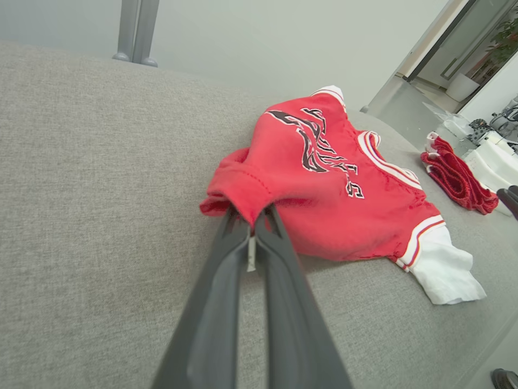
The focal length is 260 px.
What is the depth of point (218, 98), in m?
0.365
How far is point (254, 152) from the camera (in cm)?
21.9
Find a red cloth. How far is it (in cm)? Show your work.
Position in the image: (448, 169)
Edge pixels: (426, 145), (488, 213)
Apparent size = sqrt((488 - 426)^2 + (213 - 145)^2) = 92 px
Real size ≈ 17.9 cm
Distance = focal length * real size / apparent size = 260 * 17.9 / 92 = 50.6 cm
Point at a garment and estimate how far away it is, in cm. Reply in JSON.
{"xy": [308, 184], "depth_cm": 22.0}
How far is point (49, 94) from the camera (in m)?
0.238
